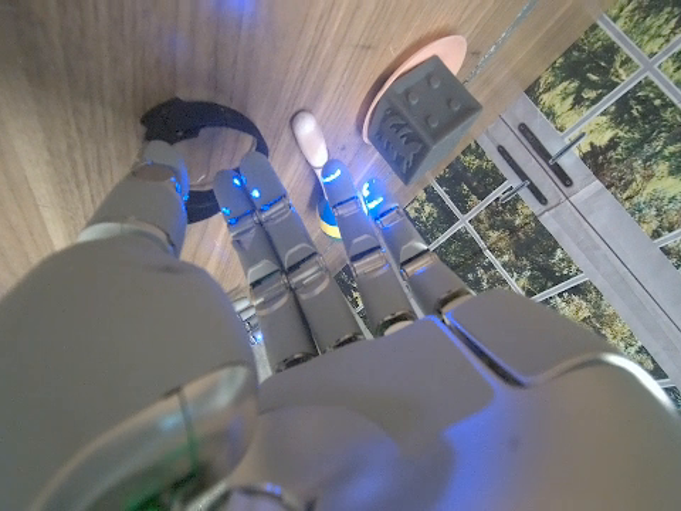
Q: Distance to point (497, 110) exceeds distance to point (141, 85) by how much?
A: 0.393 m
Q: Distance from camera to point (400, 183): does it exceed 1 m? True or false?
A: false
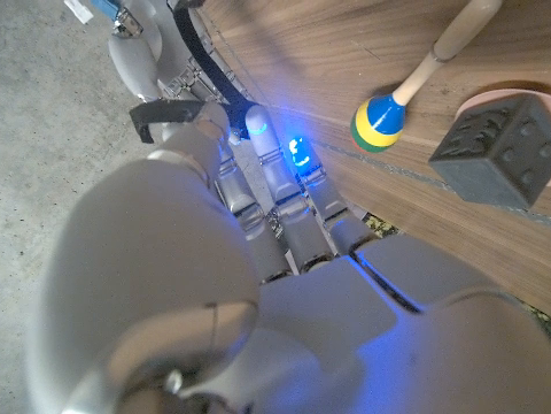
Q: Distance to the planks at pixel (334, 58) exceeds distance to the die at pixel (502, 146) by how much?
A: 0.139 m
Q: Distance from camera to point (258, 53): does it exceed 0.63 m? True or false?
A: false
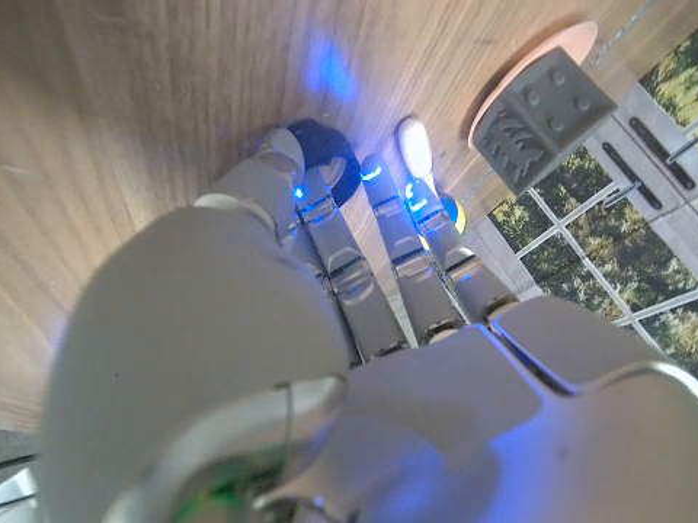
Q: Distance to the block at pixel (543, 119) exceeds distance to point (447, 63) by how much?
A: 0.029 m
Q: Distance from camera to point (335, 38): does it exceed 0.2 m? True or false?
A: false
